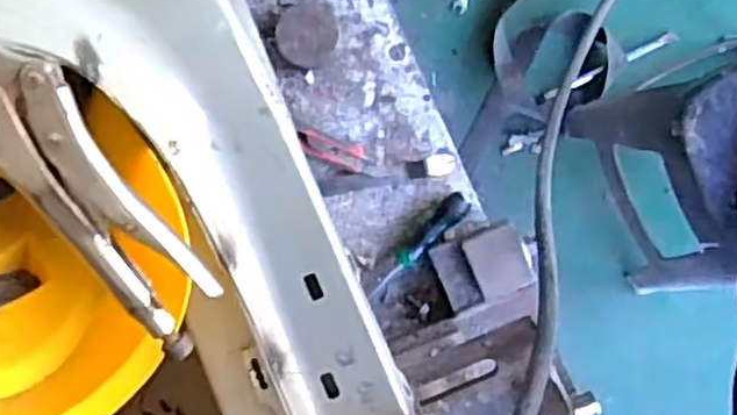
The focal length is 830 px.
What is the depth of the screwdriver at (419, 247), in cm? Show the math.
Opposite edges: (465, 197), (368, 295)
Physical span across the view ≈ 17.3 cm
Apparent span = √((465 − 368)² + (295 − 197)²) = 138 px
Depth = focal length × physical span ÷ apparent span = 830 × 17.3 ÷ 138 = 104.1 cm
